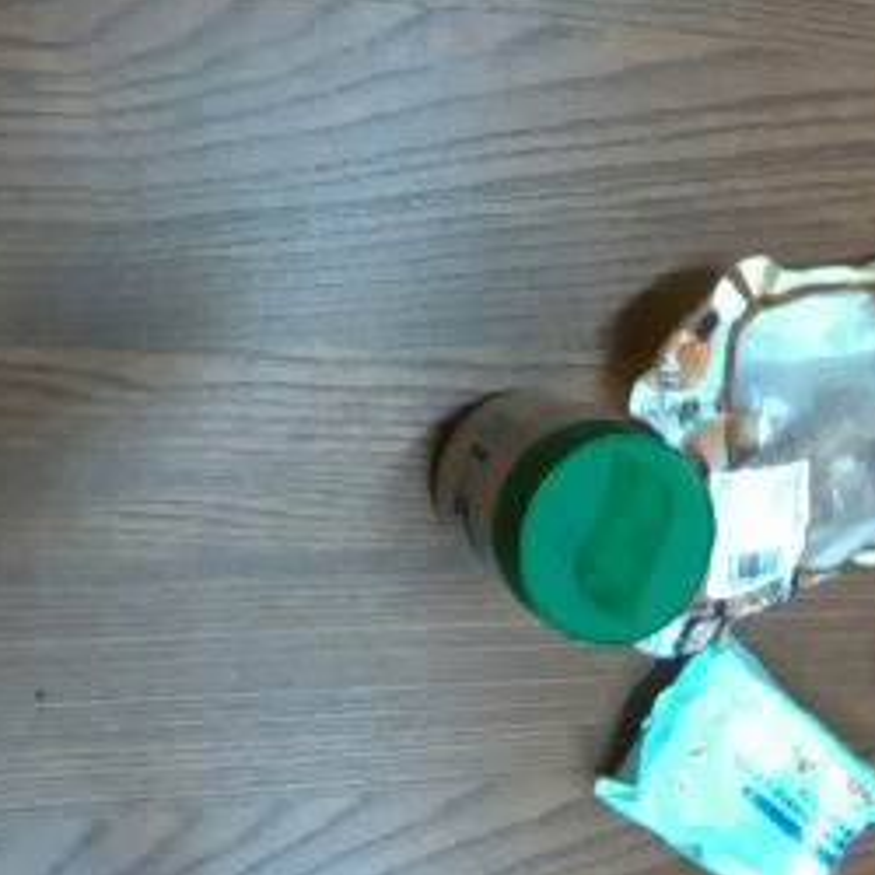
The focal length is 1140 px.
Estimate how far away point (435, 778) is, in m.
0.420
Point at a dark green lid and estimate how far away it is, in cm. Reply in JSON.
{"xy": [603, 502], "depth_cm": 33.8}
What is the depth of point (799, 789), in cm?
44.0
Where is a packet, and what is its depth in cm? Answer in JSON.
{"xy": [743, 782], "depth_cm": 43.5}
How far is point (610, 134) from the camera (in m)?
0.420
